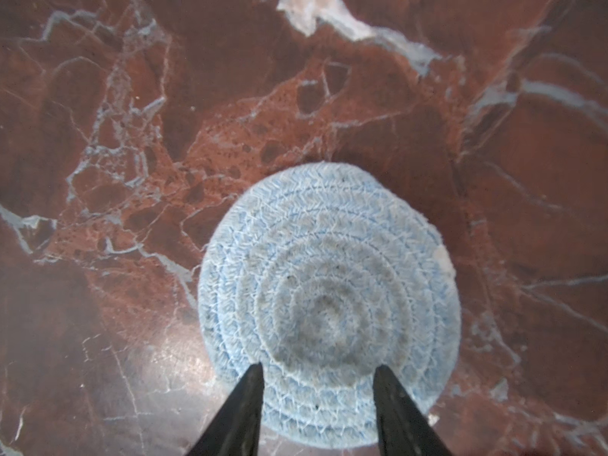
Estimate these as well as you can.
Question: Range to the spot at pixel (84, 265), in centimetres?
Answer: 13

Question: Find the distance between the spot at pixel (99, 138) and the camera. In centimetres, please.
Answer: 12

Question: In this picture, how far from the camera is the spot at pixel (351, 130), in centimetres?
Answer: 10

